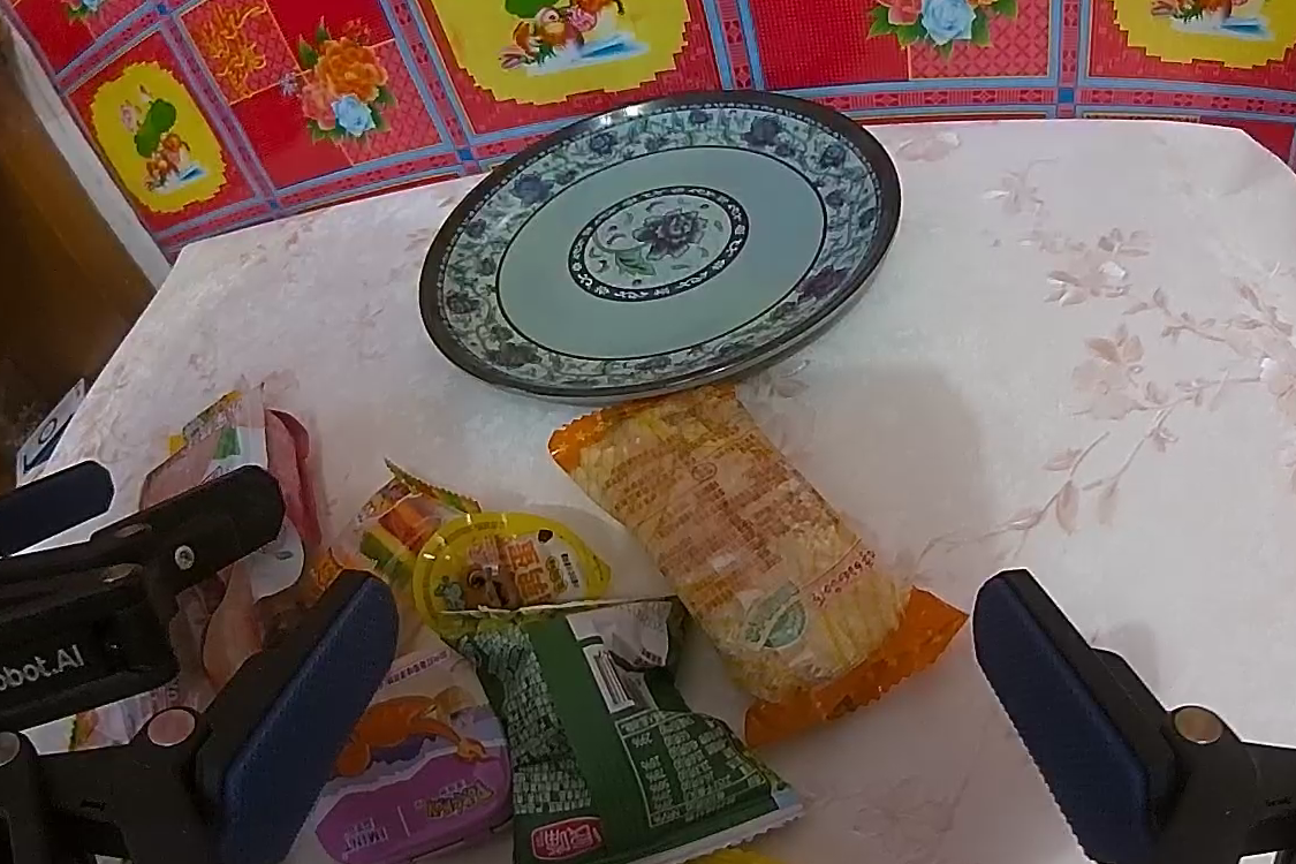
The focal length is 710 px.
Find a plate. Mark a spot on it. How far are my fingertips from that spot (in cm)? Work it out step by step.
Where the fingertips would meet: at (693, 566), depth ≈ 12.9 cm
Plate: at (682, 241), depth ≈ 25.4 cm
Forward = object depth - fingertip depth = 25.4 - 12.9 = 12.5 cm
Right of the fingertips ≈ -0.3 cm
Down from the fingertips ≈ -8.4 cm
Straight-line distance = sqrt(forward^2 + right^2 + down^2) = sqrt(12.5^2 + (-0.3)^2 + (-8.4)^2) = 15.1 cm
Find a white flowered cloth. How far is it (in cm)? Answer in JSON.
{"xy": [1118, 365], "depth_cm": 17.6}
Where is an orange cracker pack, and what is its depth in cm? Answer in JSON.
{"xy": [816, 631], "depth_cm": 13.3}
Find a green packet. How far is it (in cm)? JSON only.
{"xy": [624, 781], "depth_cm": 11.4}
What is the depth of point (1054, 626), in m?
0.080
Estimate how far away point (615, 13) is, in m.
0.277
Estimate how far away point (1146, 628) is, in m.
0.129
